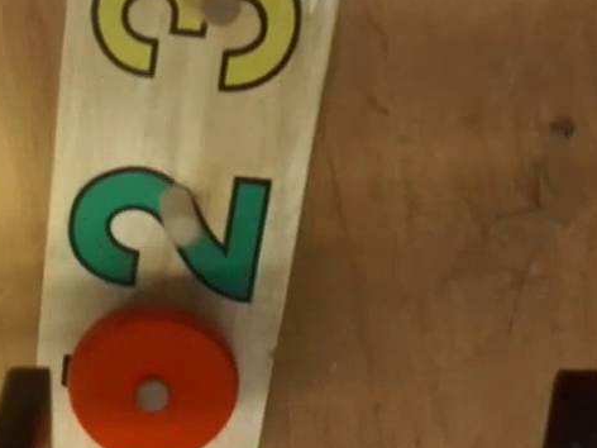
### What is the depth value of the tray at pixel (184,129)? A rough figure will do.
Approximately 20 cm

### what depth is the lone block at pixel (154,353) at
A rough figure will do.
Approximately 20 cm

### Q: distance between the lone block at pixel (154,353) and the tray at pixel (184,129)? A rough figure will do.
Approximately 5 cm

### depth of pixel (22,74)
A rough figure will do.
Approximately 19 cm

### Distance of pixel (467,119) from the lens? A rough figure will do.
Approximately 21 cm

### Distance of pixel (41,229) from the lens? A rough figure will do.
Approximately 20 cm

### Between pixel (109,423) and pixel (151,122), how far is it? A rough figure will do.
Approximately 7 cm

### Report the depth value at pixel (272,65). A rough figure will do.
Approximately 20 cm

